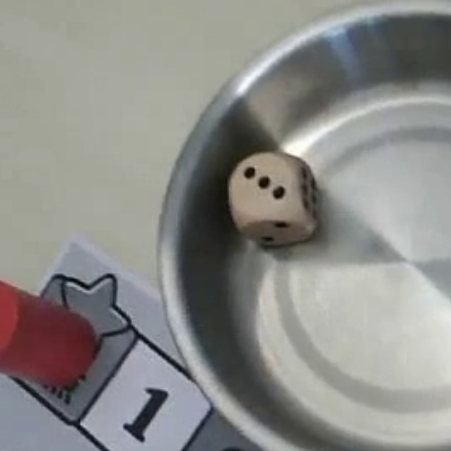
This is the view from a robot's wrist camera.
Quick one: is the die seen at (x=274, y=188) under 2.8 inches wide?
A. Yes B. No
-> A. Yes
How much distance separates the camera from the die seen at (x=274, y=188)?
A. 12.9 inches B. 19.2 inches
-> A. 12.9 inches
